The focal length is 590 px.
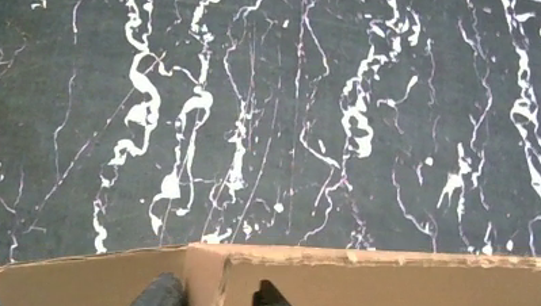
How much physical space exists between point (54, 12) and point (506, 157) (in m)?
0.382

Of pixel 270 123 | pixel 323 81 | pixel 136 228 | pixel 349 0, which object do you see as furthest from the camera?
pixel 349 0

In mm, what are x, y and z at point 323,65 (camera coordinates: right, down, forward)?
(42, -70, 498)

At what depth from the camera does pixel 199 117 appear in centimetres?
44.6

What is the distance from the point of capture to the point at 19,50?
0.430 m

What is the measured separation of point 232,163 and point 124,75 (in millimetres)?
106

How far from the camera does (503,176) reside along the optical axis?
497 millimetres

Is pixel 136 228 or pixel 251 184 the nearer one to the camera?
pixel 136 228

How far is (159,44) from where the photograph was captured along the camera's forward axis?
0.465 meters

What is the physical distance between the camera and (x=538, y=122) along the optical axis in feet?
1.749

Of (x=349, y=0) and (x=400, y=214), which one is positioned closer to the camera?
(x=400, y=214)

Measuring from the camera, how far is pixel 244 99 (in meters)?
0.463

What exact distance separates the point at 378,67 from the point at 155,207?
230 mm

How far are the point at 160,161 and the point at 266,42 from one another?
141 mm

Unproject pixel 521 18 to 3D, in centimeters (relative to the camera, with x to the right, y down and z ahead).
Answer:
(23.3, -12.4, 58.3)

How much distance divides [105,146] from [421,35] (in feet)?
0.969

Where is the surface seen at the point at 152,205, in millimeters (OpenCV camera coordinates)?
(-83, 37, 405)

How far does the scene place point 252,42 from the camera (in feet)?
1.606

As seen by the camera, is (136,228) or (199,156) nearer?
(136,228)

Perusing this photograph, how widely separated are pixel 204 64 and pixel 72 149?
0.125 metres

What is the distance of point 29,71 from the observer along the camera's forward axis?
0.424 m

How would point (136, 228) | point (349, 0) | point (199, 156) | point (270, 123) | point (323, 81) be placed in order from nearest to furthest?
point (136, 228)
point (199, 156)
point (270, 123)
point (323, 81)
point (349, 0)

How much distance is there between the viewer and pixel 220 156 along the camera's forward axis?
436 millimetres
